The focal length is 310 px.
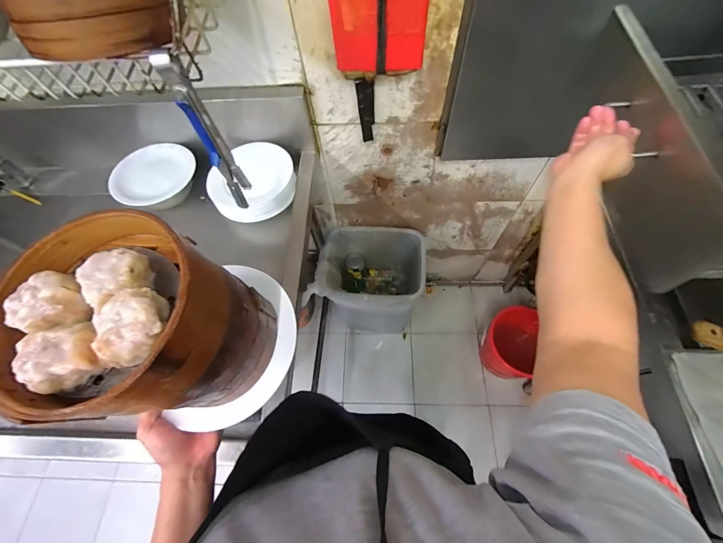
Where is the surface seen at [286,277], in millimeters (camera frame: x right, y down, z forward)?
(-152, 13, 622)

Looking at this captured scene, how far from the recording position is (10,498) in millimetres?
1191

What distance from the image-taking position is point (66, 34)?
0.973 ft

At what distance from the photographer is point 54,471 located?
1.185 m

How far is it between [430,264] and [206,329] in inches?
50.92

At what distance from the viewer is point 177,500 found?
1.043 feet

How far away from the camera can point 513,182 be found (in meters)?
0.892

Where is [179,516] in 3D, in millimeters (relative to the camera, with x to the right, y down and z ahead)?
(-188, 252, 316)

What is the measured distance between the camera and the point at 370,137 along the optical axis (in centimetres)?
74.8

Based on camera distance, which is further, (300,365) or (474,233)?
(300,365)

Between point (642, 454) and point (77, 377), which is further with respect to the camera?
point (77, 377)

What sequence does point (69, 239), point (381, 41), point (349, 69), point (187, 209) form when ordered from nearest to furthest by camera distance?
point (69, 239), point (381, 41), point (349, 69), point (187, 209)

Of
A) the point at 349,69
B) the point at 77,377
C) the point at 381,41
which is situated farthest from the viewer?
the point at 349,69

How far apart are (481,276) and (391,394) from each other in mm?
675

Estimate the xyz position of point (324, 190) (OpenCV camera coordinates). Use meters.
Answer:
(-0.114, -0.251, 0.950)

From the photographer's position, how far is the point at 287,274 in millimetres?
626

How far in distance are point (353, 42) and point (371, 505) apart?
654 millimetres

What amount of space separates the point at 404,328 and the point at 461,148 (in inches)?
34.14

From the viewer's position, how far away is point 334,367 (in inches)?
52.79

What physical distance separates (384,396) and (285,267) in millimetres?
921

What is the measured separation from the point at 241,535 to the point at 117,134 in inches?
37.58

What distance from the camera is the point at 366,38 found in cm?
53.2

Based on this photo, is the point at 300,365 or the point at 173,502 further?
the point at 300,365
